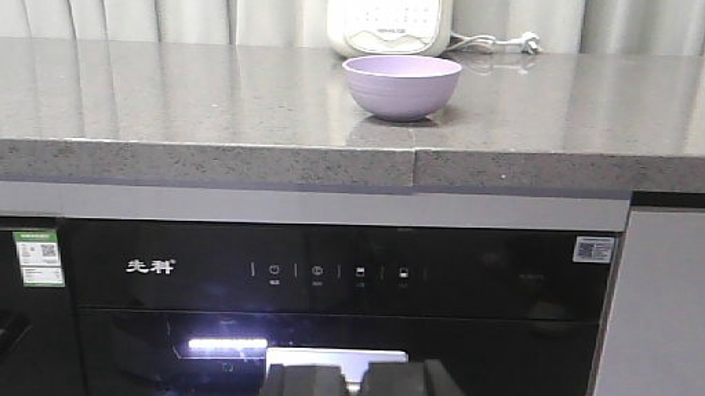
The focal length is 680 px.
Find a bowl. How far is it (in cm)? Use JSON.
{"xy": [400, 87], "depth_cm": 73.1}
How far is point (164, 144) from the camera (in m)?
0.688
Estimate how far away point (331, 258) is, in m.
0.750
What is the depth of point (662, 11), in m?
1.269
